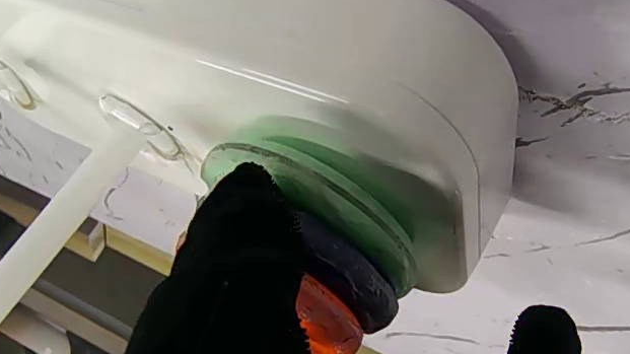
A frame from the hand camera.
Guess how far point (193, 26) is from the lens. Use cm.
Estimated at 13.1 cm.

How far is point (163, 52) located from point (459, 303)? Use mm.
Best guess: 177 mm.

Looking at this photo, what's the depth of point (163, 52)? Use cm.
Depth: 13.3 cm.

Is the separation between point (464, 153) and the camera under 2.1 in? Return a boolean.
false

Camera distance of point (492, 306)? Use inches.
Maybe 9.1 in.

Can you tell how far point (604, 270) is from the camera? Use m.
The depth is 0.162 m.

